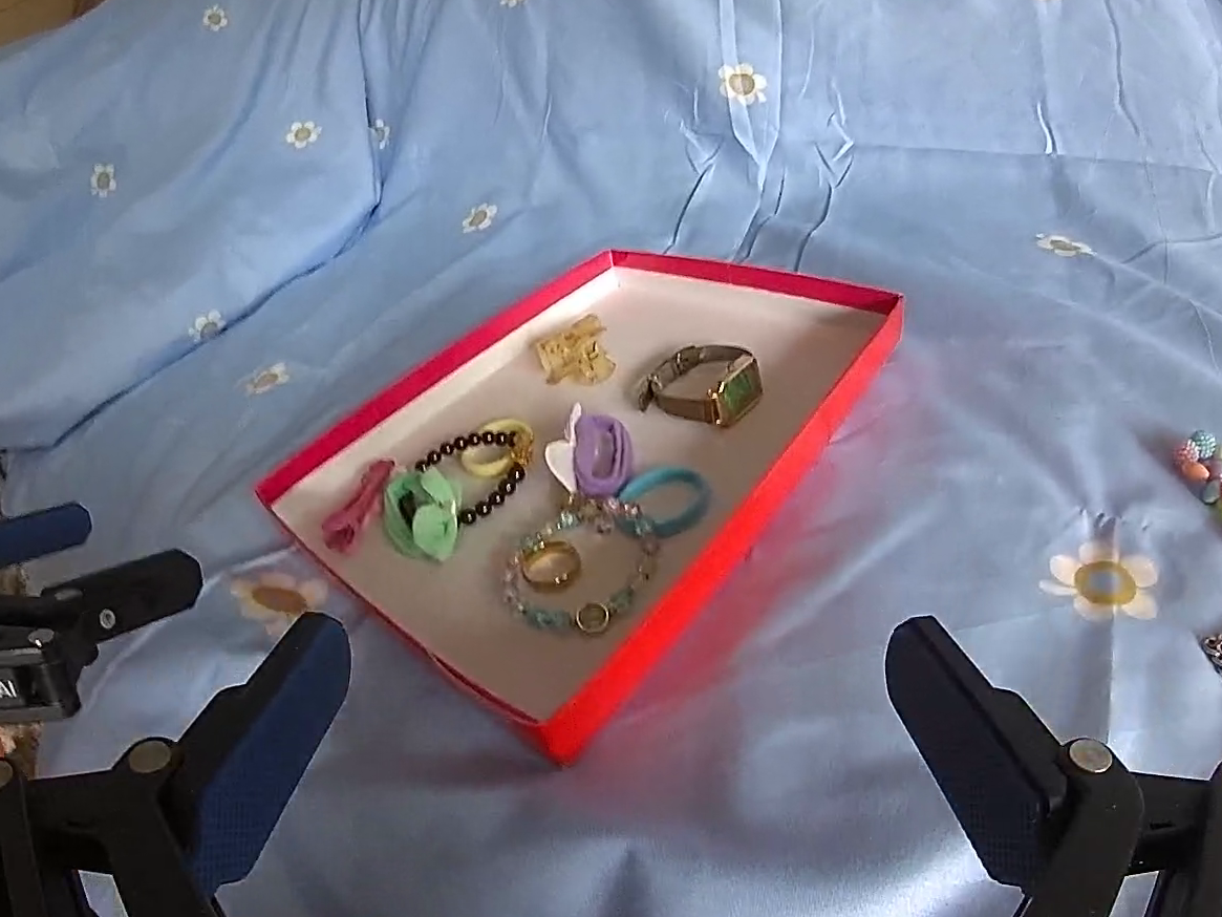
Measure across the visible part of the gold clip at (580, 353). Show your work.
Physical size ≈ 4.0 cm
Endpoints: (541, 370), (604, 343)
Size in pixels = √((604 - 541)² + (370 - 343)²) = 69 px
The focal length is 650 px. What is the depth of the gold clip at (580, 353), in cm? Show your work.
Distance from the camera = focal length × physical size / size in pixels = 650 × 4.0 / 69 = 37.7 cm
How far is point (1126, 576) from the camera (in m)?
0.171
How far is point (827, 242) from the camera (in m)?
0.436
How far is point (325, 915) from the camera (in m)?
0.130
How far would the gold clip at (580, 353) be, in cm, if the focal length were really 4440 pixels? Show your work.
Distance from the camera = focal length × physical size / size in pixels = 4440 × 4.0 / 69 = 257.4 cm
